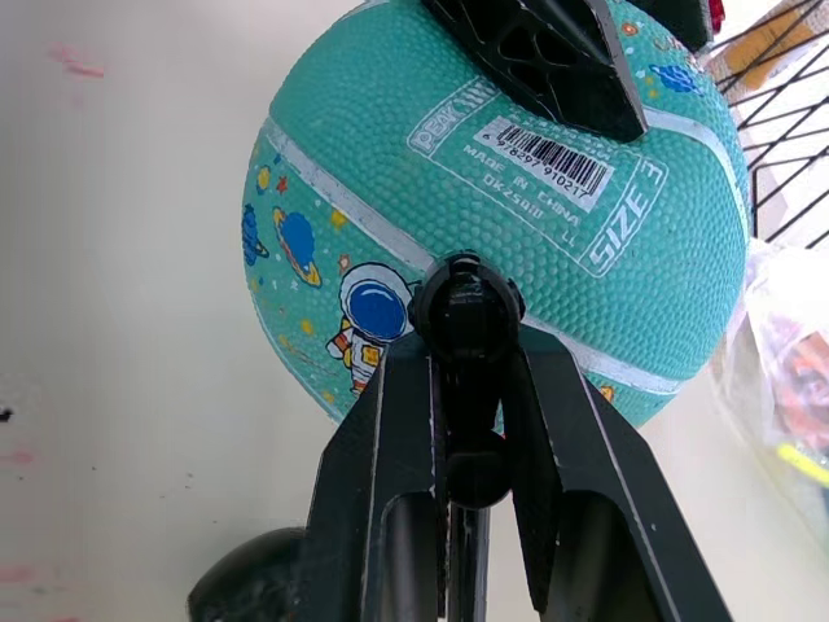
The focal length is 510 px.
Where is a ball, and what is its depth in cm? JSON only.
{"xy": [395, 161], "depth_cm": 10.8}
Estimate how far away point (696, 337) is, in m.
0.12
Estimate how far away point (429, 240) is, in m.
0.10
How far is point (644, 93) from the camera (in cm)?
11.5
